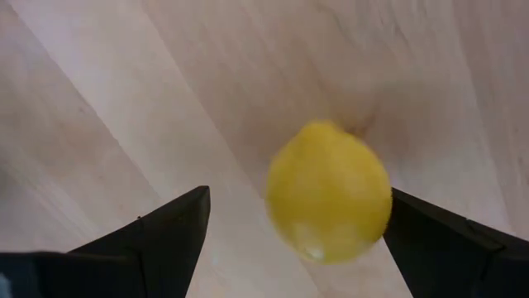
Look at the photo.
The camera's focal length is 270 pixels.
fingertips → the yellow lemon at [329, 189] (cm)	2.8
